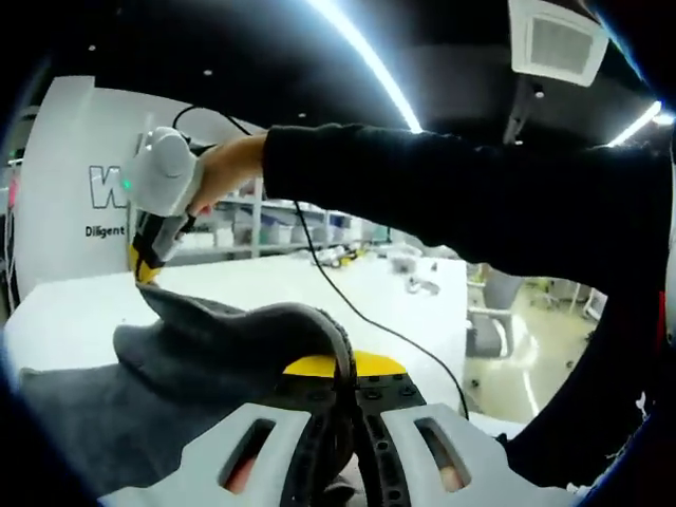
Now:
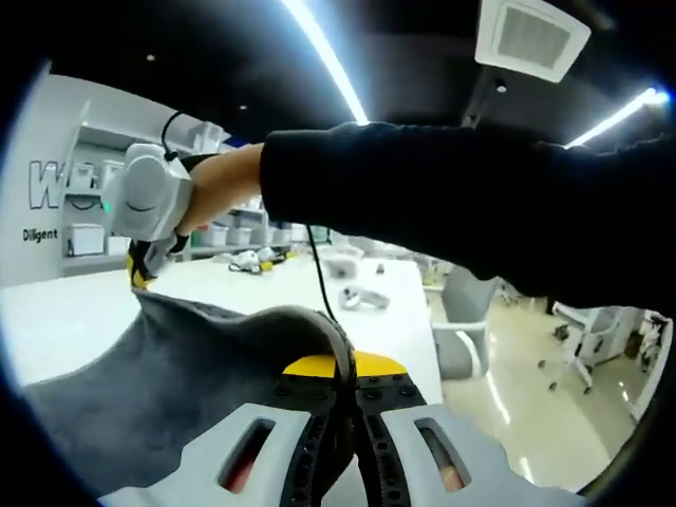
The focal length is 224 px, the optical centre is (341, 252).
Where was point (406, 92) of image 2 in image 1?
[453, 99]
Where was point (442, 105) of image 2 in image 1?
[487, 110]
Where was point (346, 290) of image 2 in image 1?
[411, 279]
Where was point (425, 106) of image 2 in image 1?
[472, 111]
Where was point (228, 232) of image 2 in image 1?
[293, 231]
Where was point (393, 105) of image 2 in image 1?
[443, 111]
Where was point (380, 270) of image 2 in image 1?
[434, 268]
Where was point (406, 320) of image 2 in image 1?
[450, 300]
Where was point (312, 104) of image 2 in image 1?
[366, 111]
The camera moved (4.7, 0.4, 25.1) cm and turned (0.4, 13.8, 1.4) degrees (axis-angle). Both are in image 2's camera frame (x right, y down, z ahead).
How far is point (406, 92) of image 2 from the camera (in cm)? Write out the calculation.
Same point in image 1: (453, 99)
Lens distortion: too large to triangulate
Depth by eye ≈ 240.3 cm
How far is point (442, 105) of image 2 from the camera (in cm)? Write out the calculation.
Same point in image 1: (487, 110)
Lens distortion: too large to triangulate
Depth by eye ≈ 255.2 cm
